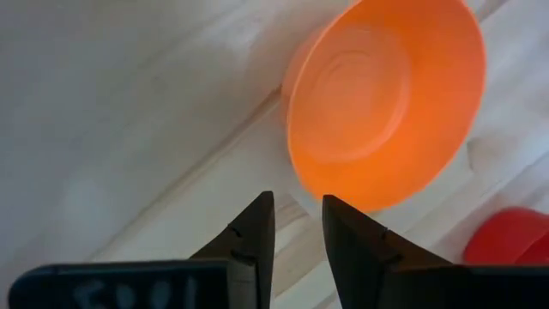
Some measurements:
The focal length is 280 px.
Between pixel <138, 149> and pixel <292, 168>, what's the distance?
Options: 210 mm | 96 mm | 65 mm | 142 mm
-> 96 mm
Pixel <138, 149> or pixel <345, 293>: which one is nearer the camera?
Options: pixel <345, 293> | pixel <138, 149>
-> pixel <345, 293>
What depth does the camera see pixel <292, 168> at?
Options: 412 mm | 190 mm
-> 190 mm
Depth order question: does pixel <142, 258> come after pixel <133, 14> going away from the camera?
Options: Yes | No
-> Yes
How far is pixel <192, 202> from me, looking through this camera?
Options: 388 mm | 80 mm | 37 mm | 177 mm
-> 177 mm
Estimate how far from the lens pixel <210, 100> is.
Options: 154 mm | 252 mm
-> 154 mm
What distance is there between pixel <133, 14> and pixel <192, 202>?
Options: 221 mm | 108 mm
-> 108 mm
